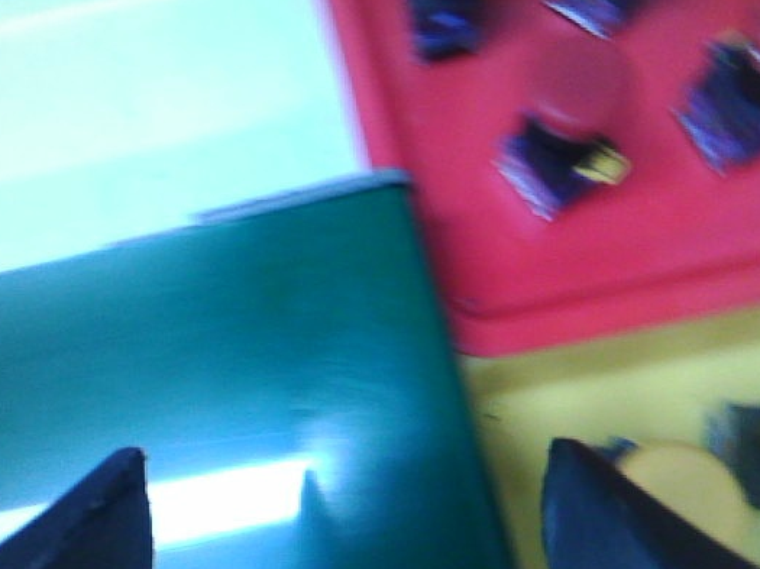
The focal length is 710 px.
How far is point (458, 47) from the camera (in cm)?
32.7
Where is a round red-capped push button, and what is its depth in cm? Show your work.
Pixel: (582, 77)
Edge pixels: (555, 133), (601, 41)
Apparent span = sqrt((601 - 555)**2 + (133 - 41)**2) = 103 px
Real span ~ 3.5 cm
Depth = focal length * real span / apparent span = 710 * 3.5 / 103 = 24.1 cm
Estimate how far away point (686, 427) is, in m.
0.291
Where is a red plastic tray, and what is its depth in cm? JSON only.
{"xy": [685, 241], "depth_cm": 30.9}
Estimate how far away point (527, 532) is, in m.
0.287
